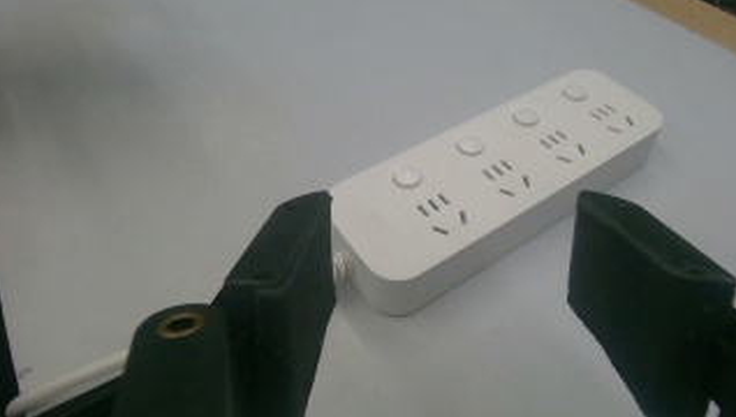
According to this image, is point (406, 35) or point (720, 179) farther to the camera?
point (406, 35)

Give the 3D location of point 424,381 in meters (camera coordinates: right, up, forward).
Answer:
(0.025, -0.076, 0.222)

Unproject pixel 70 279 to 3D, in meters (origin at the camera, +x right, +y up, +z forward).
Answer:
(-0.148, -0.035, 0.260)

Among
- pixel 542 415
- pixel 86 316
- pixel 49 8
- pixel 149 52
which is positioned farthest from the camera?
pixel 49 8

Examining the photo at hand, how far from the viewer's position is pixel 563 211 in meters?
0.272

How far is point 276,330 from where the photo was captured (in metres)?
0.069

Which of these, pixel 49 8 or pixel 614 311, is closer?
pixel 614 311

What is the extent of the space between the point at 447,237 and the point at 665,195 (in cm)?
15.3

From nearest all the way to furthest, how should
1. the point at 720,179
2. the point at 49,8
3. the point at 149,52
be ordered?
the point at 720,179
the point at 149,52
the point at 49,8

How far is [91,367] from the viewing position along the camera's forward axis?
209 millimetres

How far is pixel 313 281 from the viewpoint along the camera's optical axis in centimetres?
8.4

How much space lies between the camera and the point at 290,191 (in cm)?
29.6

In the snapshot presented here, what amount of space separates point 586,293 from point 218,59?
357 mm

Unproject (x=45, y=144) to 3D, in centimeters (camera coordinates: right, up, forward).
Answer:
(-20.2, 4.0, 32.5)

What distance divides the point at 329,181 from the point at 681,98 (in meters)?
0.262

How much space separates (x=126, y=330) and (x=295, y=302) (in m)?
0.201

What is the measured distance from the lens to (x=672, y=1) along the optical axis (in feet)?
1.535

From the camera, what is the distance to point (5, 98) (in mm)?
357

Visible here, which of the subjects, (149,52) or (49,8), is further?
(49,8)

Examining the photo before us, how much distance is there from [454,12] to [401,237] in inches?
10.88

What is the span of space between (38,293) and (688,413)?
27.7cm

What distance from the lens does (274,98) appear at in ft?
1.161

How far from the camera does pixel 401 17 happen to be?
0.425 meters
